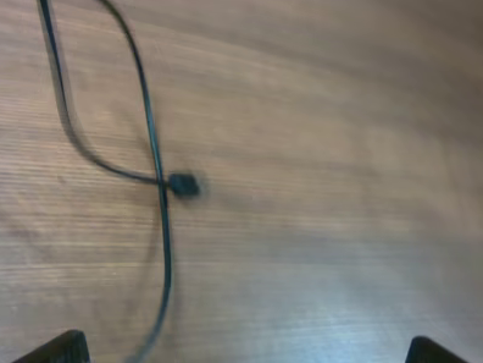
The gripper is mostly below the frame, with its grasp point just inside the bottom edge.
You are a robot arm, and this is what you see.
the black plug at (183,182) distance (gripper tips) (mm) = 158
